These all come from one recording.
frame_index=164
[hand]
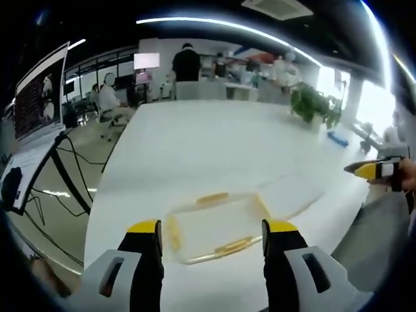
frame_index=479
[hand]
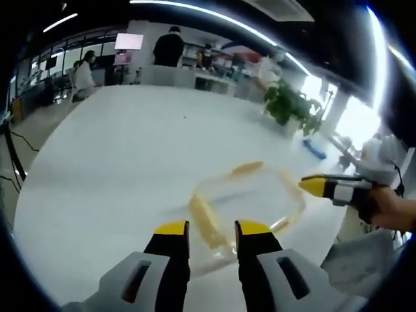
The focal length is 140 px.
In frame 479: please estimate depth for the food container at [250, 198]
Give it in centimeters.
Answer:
26.7 centimetres
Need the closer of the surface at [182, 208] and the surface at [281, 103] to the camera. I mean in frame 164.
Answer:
the surface at [182, 208]
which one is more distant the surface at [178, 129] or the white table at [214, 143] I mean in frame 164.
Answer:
the surface at [178, 129]
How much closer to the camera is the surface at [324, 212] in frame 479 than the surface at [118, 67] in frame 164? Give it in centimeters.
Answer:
268.6 centimetres
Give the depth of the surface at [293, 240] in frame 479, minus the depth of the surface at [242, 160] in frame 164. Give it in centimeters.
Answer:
-19.6 centimetres
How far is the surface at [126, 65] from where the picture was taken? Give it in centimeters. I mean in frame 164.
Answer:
307.2 centimetres
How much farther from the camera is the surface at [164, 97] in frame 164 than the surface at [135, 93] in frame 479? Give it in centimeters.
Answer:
188.8 centimetres
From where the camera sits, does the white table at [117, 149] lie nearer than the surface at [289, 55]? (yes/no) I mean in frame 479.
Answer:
yes
